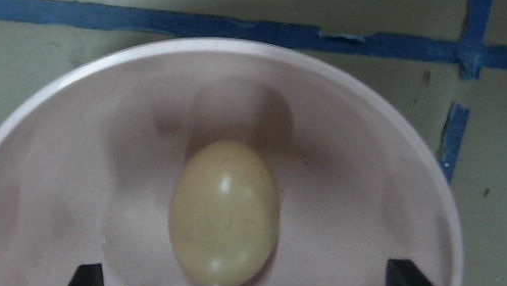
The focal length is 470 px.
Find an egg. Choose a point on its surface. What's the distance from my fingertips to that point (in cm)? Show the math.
Where the fingertips would meet: at (241, 275), depth: about 16.0 cm
Egg: at (223, 216), depth: about 16.8 cm
Ahead = object depth - fingertip depth = 16.8 - 16.0 = 0.8 cm
Right of the fingertips: about -0.6 cm
Down from the fingertips: about -1.8 cm
Total distance = sqrt(ahead^2 + right^2 + down^2) = sqrt(0.8^2 + (-0.6)^2 + (-1.8)^2) = 2.1 cm
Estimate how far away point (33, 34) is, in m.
0.189
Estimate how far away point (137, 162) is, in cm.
19.3
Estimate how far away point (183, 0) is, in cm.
18.6
